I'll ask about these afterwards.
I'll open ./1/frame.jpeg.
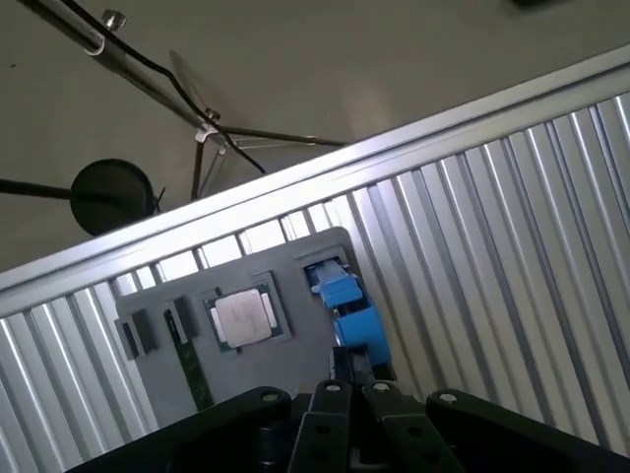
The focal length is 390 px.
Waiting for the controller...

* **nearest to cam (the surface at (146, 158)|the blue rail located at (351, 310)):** The blue rail located at (351, 310).
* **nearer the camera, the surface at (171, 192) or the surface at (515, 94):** The surface at (515, 94).
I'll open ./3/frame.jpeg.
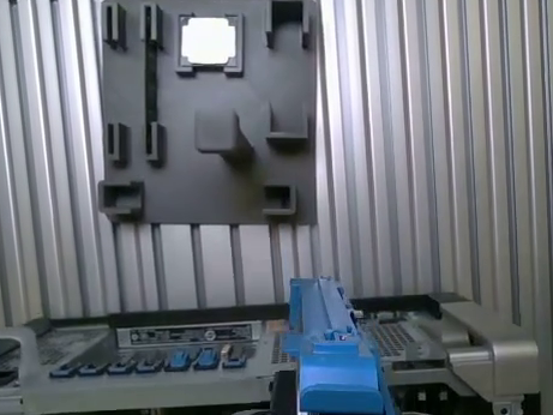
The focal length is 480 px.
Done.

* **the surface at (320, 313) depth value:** 168 mm.
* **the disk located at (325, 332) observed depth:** 141 mm.
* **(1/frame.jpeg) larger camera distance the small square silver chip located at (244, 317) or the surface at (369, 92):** The surface at (369, 92).
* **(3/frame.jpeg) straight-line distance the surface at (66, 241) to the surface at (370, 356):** 423 mm.
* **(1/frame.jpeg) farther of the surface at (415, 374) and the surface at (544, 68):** The surface at (544, 68).
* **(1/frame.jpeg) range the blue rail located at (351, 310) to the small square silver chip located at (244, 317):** 150 mm.
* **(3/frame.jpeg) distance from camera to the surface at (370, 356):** 119 mm.
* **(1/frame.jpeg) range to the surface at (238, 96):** 1130 mm.
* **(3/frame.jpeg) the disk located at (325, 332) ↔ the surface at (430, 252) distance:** 350 mm.
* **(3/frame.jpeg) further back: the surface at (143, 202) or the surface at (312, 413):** The surface at (143, 202).
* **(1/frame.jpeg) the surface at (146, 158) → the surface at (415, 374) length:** 1052 mm.
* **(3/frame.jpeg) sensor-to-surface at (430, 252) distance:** 464 mm.
